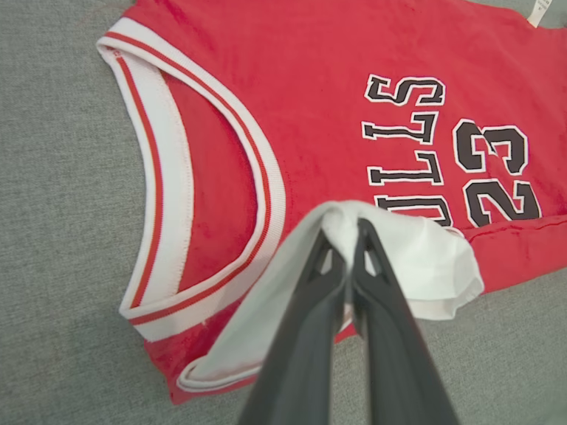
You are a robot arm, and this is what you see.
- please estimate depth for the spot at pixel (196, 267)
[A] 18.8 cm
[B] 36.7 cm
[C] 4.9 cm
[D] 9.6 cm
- A
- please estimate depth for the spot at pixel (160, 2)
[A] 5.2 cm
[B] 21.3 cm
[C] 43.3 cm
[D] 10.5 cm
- B
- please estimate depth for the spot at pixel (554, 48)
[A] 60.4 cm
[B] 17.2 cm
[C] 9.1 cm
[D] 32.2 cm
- D
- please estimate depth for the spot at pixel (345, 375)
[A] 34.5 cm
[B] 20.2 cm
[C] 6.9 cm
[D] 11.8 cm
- B
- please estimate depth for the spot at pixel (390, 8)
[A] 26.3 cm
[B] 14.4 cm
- A
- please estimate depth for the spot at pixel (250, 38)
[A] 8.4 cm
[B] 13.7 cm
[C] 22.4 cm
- C
